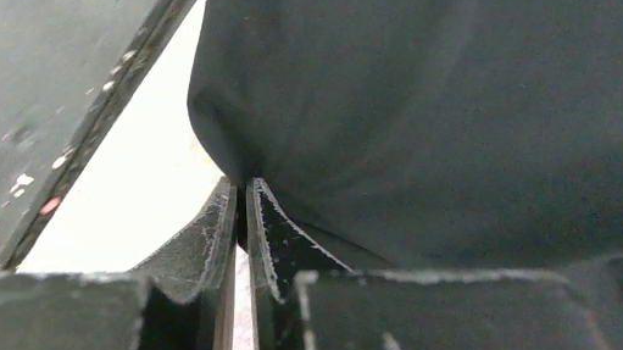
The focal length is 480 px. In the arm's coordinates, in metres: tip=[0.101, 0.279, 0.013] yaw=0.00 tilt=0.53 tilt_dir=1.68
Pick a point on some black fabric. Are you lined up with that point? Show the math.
Black fabric: at (429, 98)
Spot straight below the gripper: (241, 190)
Error right in the image ≈ 0.053 m
Error up in the image ≈ 0.032 m
Image right, in the arm's axes = (cos(yaw), sin(yaw)) = (cos(0.00), sin(0.00)) = (1.000, 0.000)
Image up, in the arm's axes = (-sin(yaw), cos(yaw)) = (0.000, 1.000)
Move = error right × image right + error up × image up = 0.053 × (1.000, 0.000) + 0.032 × (0.000, 1.000) = (0.053, 0.032) m
Target = tip + move = (0.101, 0.279) + (0.053, 0.032) = (0.154, 0.311) m
Length of the move = √(0.053² + 0.032²) = 0.062 m
Lined up (within 0.02 m)? 0.062 ≥ 0.02, so no
